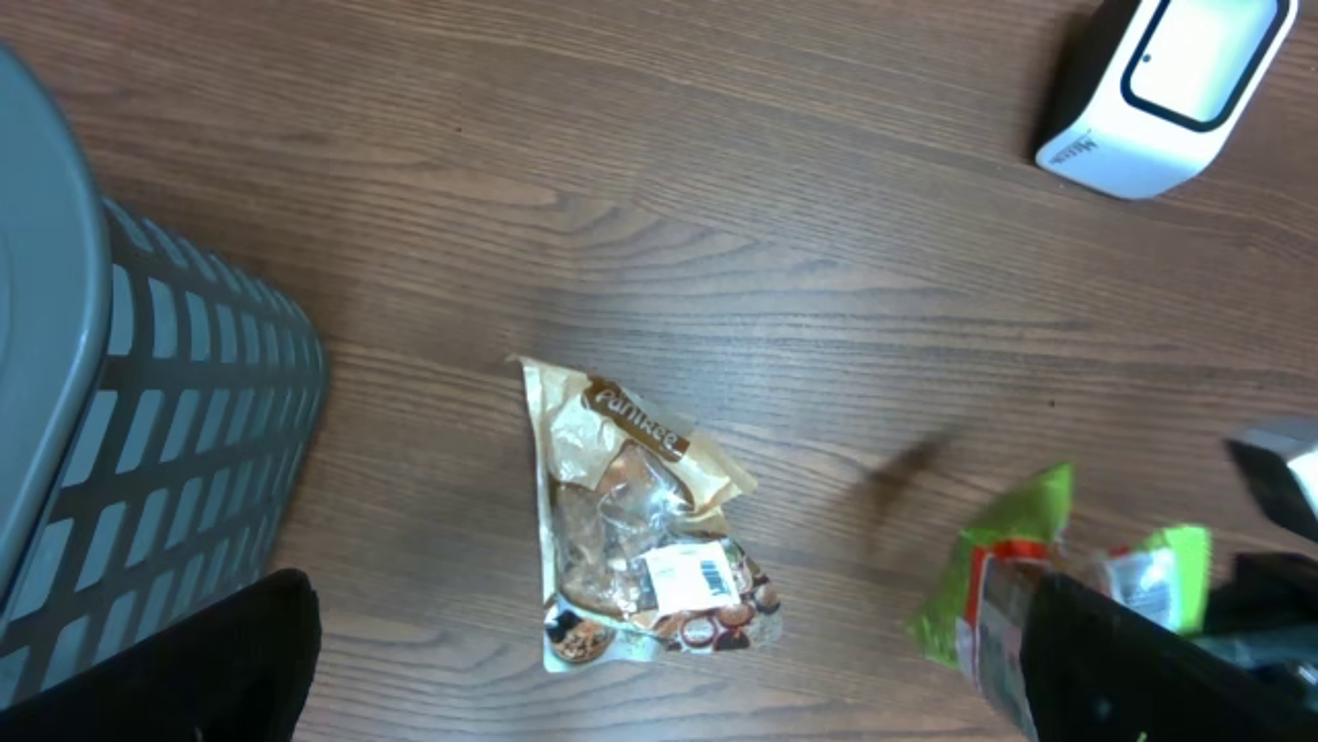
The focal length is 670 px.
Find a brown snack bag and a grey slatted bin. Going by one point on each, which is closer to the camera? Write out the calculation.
Brown snack bag: pixel (655, 588), depth: about 39.2 cm
Grey slatted bin: pixel (161, 357), depth: about 21.0 cm
Depths: 21.0 < 39.2
Closer to the camera: grey slatted bin
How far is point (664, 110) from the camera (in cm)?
43.3
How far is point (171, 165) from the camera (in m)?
0.404
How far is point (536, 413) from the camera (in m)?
0.415
